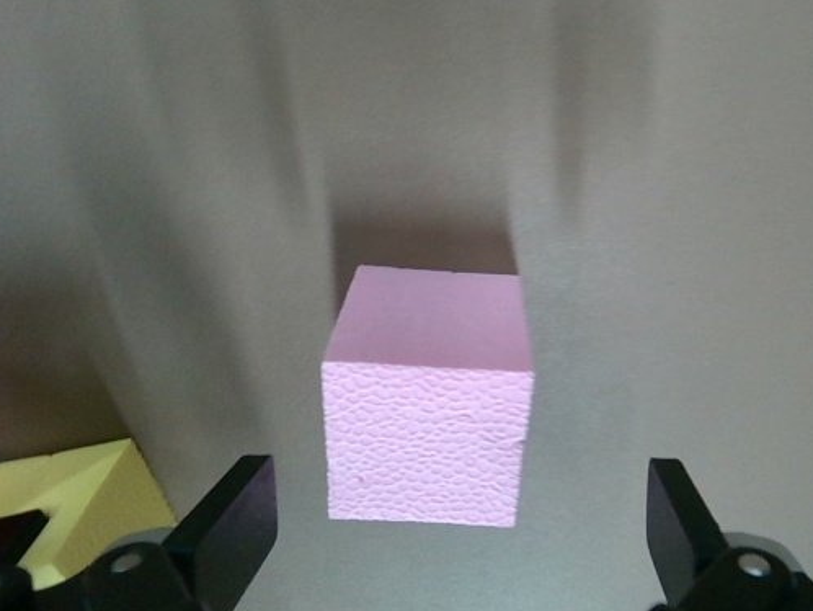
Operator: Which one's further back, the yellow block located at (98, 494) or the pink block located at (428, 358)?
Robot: the yellow block
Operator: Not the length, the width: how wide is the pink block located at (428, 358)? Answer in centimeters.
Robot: 5.9 centimeters
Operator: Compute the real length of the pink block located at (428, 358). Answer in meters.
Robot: 0.084 meters
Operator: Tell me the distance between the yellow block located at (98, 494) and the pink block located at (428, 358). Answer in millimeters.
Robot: 153 millimeters
